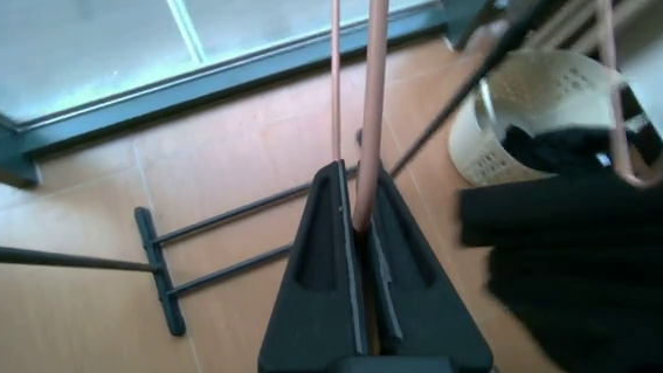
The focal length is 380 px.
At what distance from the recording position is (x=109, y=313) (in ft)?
3.595

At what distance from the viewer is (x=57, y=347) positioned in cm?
106.0

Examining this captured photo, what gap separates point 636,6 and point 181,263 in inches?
59.22

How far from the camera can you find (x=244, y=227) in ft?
3.928

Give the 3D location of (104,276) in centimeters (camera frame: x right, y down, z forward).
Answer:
(-68.4, 27.1, 112.4)

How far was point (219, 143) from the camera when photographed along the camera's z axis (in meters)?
1.265

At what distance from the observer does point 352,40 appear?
4.546 ft

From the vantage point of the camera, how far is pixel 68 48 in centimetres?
101.8

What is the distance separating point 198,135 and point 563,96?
1179mm

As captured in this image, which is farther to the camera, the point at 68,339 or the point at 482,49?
the point at 482,49

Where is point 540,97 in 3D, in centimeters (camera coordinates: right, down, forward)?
(68.6, -29.2, 127.1)

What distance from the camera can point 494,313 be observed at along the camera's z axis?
1.198 meters

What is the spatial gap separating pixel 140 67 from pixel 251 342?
0.917 metres

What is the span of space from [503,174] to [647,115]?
0.743 meters

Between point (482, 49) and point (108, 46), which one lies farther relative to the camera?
point (482, 49)

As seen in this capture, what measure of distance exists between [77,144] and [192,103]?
394mm

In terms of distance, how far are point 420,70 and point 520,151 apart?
0.456 meters

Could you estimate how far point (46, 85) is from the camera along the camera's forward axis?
110.2 cm

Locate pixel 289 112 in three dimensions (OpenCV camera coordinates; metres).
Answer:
(-0.147, -0.253, 1.316)

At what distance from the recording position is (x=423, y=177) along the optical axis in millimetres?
1303
